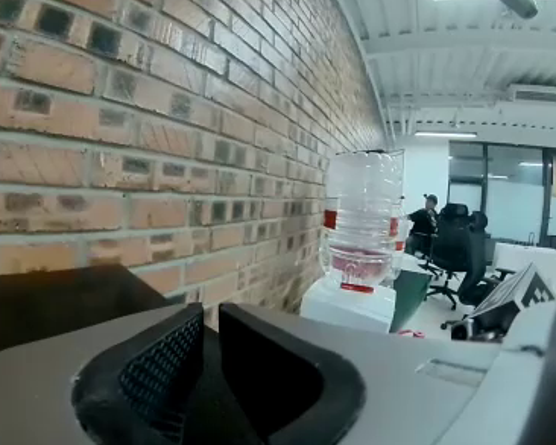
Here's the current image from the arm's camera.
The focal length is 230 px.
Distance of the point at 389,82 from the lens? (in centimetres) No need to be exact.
About 313 cm

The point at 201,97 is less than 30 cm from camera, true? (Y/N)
N

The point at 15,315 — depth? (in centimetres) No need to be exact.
About 11 cm

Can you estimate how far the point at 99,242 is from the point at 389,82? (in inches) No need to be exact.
About 161 in

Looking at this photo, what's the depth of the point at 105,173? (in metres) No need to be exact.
About 0.24 m

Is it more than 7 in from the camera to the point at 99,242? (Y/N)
Y

